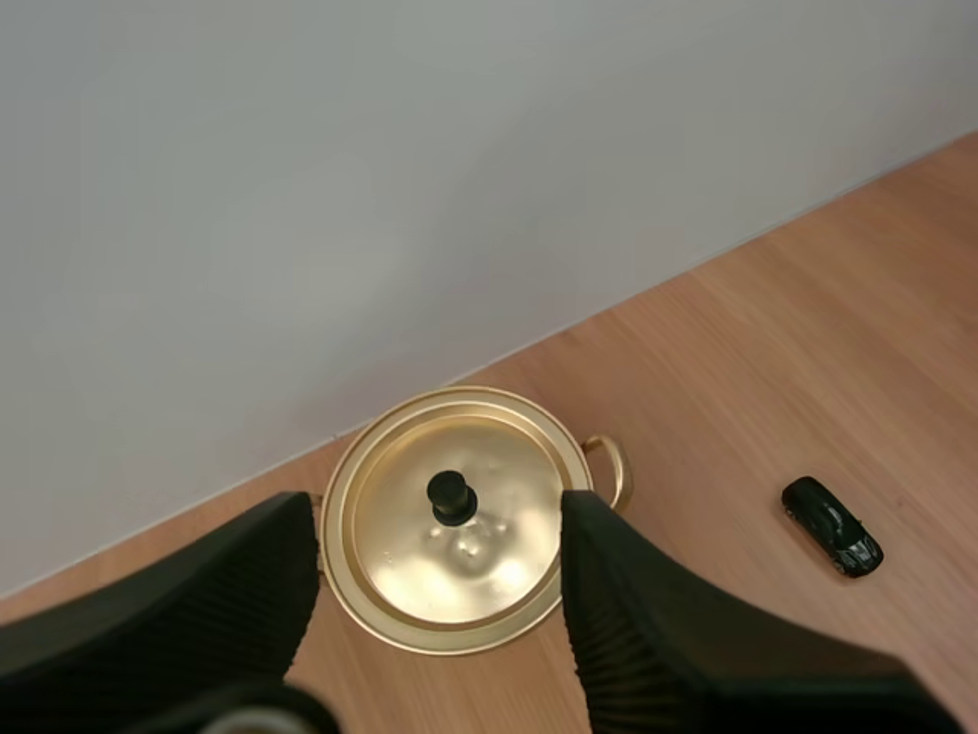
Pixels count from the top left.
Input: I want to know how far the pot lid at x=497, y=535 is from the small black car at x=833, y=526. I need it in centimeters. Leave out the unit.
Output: 21.6
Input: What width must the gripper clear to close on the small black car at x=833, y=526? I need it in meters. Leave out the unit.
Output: 0.027
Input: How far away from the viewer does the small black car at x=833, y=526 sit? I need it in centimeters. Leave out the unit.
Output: 37.5
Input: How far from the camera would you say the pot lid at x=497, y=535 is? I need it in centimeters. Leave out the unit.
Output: 34.7
